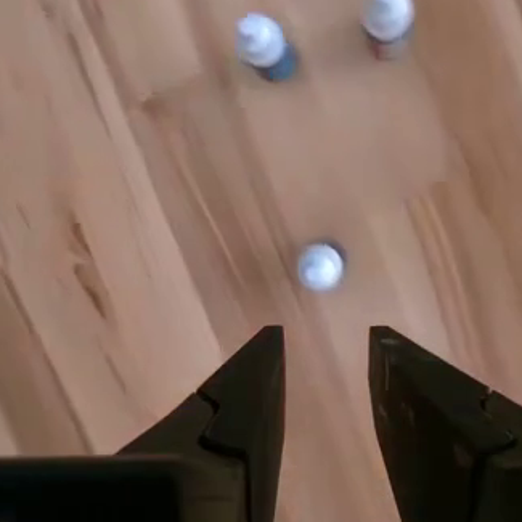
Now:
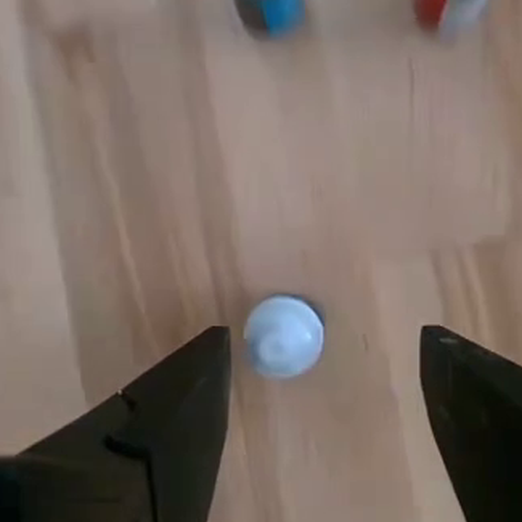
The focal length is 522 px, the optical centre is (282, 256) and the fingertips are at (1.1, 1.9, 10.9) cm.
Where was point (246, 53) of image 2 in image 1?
[266, 95]
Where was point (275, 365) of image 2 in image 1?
[318, 282]
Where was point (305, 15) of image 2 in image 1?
[299, 66]
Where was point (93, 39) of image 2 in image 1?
[167, 102]
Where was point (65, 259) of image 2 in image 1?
[179, 244]
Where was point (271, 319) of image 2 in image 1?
[310, 259]
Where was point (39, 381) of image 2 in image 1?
[182, 324]
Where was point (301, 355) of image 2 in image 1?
[331, 276]
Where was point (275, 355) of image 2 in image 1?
[316, 277]
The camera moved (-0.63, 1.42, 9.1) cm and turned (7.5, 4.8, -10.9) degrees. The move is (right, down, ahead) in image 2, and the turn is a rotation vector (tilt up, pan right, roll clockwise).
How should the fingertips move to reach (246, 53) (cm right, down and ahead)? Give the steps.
Match in image 1: (266, 95)
Lens distortion: small
With the camera's turn undone = (266, 95) rotated by (-7.5, -4.8, 10.9) degrees = (247, 162)
Parallax in y = 162 − 53 = 109 px
Pixels from centre = 162 − 256 = -94 px
Depth = (focal length × move down − pixels from centre × move ahead) ÷ parallax = (522 × 1.42 − (-94) × 9.1) ÷ 109 = (741.24 − (-855.4)) ÷ 109 = 1596.64 ÷ 109 = 14.6 cm
Right of the camera = (x − centre x) × depth ÷ focal length = (246 − 282) × 14.6 ÷ 522 = -1.0 cm
Down from the camera = (y − centre y) × depth ÷ focal length = (53 − 256) × 14.6 ÷ 522 = -5.7 cm
Offset = (right, down, depth) − fingertips = (-1.0, -5.7, 14.6) − (1.1, 1.9, 10.9) = (-2.1, -7.6, 3.7) cm
Is that point where the fingertips would close? no
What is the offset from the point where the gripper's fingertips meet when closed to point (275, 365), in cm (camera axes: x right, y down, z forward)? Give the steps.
Match in image 1: (318, 282)
Lens distortion: small
With the camera's turn undone = (318, 282) rotated by (-7.5, -4.8, 10.9) degrees = (262, 353)
Parallax in x = 262 − 275 = -13 px
Pixels from centre = 262 − 282 = -20 px
Depth = (focal length × move right − pixels from centre × move ahead) ÷ parallax = (522 × (-0.63) − (-20) × 9.1) ÷ (-13) = (-328.86 − (-182)) ÷ (-13) = -146.86 ÷ (-13) = 11.3 cm
Right of the camera = (x − centre x) × depth ÷ focal length = (275 − 282) × 11.3 ÷ 522 = -0.2 cm
Down from the camera = (y − centre y) × depth ÷ focal length = (365 − 256) × 11.3 ÷ 522 = 2.4 cm
Offset = (right, down, depth) − fingertips = (-0.2, 2.4, 11.3) − (1.1, 1.9, 10.9) = (-1.3, 0.5, 0.4) cm
Is that point where the fingertips would close? yes
